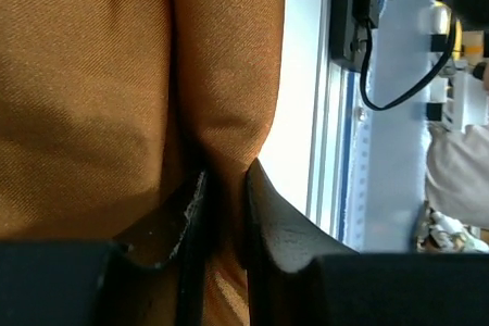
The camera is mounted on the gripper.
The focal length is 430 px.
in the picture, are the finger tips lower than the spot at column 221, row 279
no

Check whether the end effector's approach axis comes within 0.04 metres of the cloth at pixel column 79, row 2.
no

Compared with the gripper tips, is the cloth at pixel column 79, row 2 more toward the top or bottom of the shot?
top

